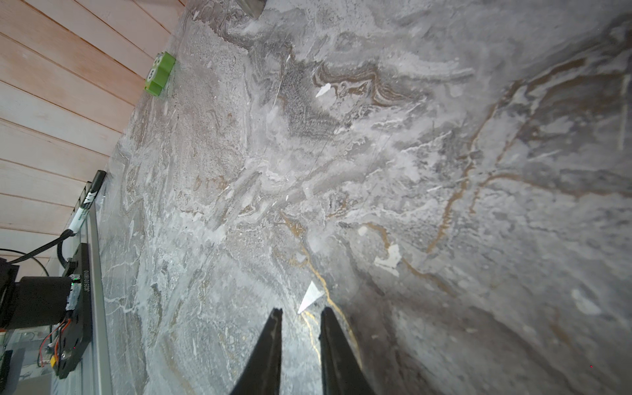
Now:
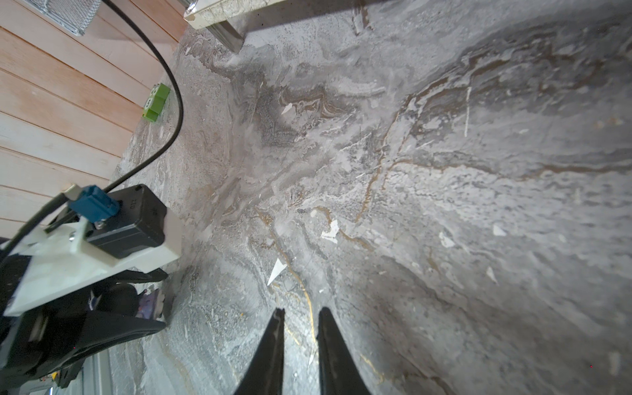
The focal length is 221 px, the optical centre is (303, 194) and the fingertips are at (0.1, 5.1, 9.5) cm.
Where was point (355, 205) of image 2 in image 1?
[426, 229]
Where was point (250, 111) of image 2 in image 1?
[273, 90]
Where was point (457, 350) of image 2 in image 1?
out of view
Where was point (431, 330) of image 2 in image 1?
out of view
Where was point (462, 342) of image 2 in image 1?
out of view
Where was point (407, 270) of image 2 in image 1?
[515, 335]
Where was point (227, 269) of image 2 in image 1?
[244, 282]
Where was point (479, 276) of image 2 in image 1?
out of view
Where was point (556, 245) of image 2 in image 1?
out of view
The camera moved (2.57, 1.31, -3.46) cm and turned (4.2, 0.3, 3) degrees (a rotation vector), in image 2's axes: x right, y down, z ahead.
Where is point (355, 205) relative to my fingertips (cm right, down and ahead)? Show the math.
Match in image 1: (426, 229)
Lens distortion: small
With the camera's turn undone = (426, 229) rotated by (-4.2, -0.3, -3) degrees = (428, 239)
Disparity in x = 428 - 355 = 73 px
Pixels from centre = 428 - 303 = 125 px
Depth = (focal length * move right - pixels from centre * move ahead) / disparity = (221 * 2.57 - 125 * (-3.46)) / 73 = (567.97 - (-432.5)) / 73 = 1000.47 / 73 = 13.7 cm
Right of the camera = (x - centre x) * depth / focal length = (355 - 303) * 13.7 / 221 = 3.2 cm
Down from the camera = (y - centre y) * depth / focal length = (205 - 194) * 13.7 / 221 = 0.7 cm
From the fingertips = (right, down, depth) - fingertips = (3.2, 0.7, 13.7) - (0.1, 5.1, 9.5) = (3.1, -4.4, 4.2) cm
If I closed now, would that point be between the fingertips? no
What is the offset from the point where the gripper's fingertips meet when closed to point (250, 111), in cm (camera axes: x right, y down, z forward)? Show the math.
Match in image 1: (273, 90)
Lens distortion: small
With the camera's turn undone = (273, 90) rotated by (-4.2, -0.3, -3) degrees = (268, 111)
Disparity in x = 268 - 250 = 18 px
Pixels from centre = 268 - 303 = -35 px
Depth = (focal length * move right - pixels from centre * move ahead) / disparity = (221 * 2.57 - (-35) * (-3.46)) / 18 = (567.97 - 121.1) / 18 = 446.87 / 18 = 24.8 cm
Right of the camera: about -6.0 cm
Down from the camera: about -8.7 cm
From the fingertips = (right, down, depth) - fingertips = (-6.0, -8.7, 24.8) - (0.1, 5.1, 9.5) = (-6.1, -13.8, 15.3) cm
If I closed now, would that point be between the fingertips? no
